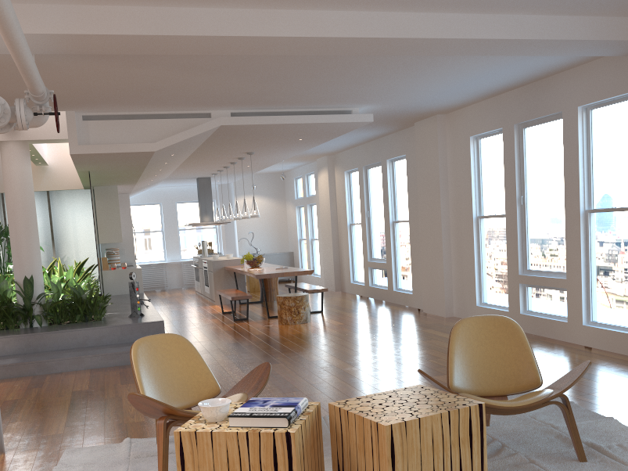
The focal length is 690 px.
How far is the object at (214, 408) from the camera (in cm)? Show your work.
Edges: (198, 406), (229, 406)
True size ≈ 14.4 cm
Size in pixels = 229 − 198 = 31 px
Distance from the camera = focal length × true size ÷ size in pixels = 690 × 14.4 ÷ 31 = 320.5 cm
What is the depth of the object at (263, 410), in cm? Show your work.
Edges: (232, 412), (302, 412)
True size ≈ 32.3 cm
Size in pixels = 302 − 232 = 70 px
Distance from the camera = focal length × true size ÷ size in pixels = 690 × 32.3 ÷ 70 = 318.4 cm
